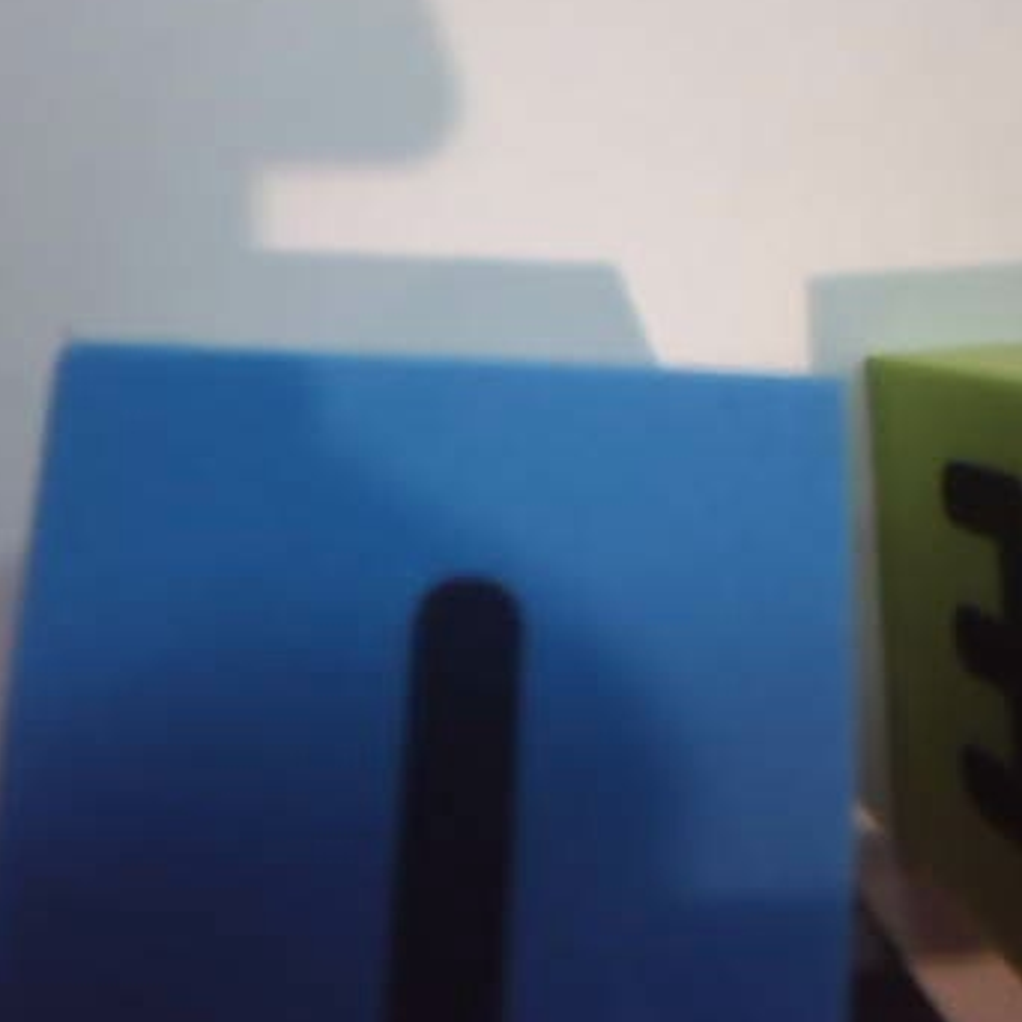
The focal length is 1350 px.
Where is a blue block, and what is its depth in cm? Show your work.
Pixel: (267, 829)
Opposite edges: (13, 688), (847, 688)
Span in the image = 847 - 13 = 834 px
Physical span ~ 4.7 cm
Depth = focal length * physical span / span in the image = 1350 * 4.7 / 834 = 7.6 cm
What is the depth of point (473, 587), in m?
0.080
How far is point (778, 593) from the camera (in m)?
0.081
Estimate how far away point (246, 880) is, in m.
0.074
